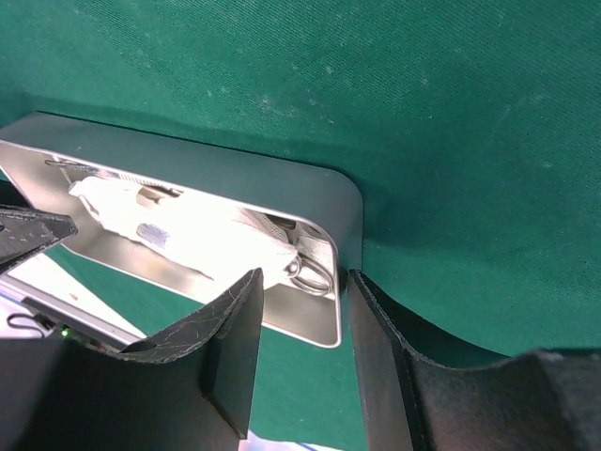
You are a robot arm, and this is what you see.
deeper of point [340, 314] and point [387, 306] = Point [340, 314].
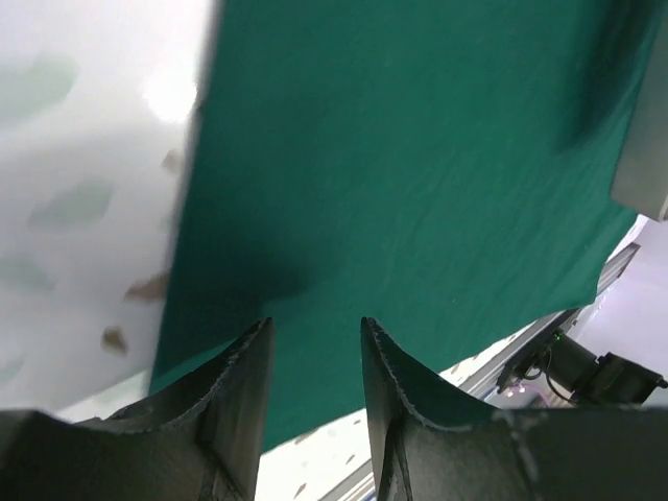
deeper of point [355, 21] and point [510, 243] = Point [510, 243].
